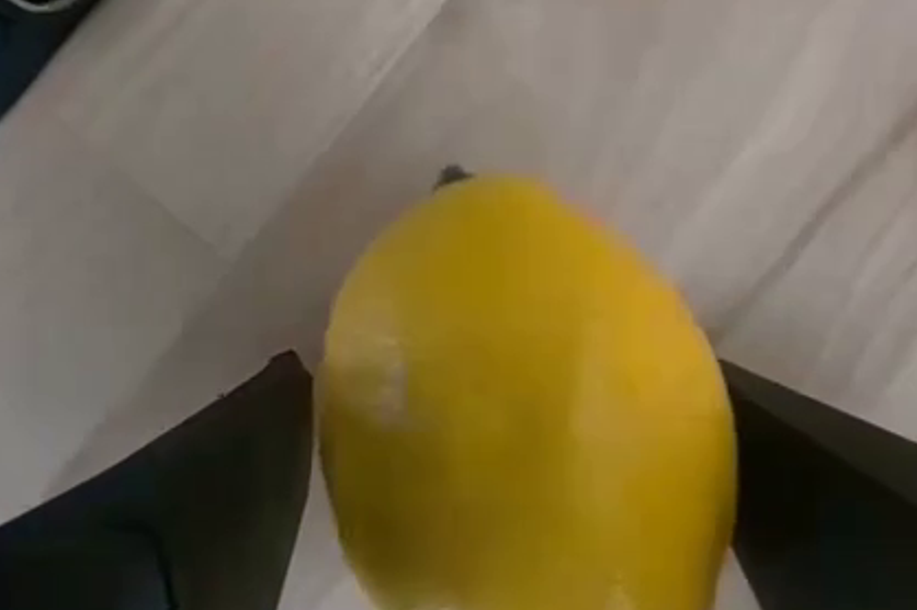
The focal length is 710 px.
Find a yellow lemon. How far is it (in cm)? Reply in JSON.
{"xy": [516, 418], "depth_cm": 7.6}
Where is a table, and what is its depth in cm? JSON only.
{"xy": [830, 69], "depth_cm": 10.9}
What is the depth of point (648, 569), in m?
0.075
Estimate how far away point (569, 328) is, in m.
0.078
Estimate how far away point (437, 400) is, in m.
0.080
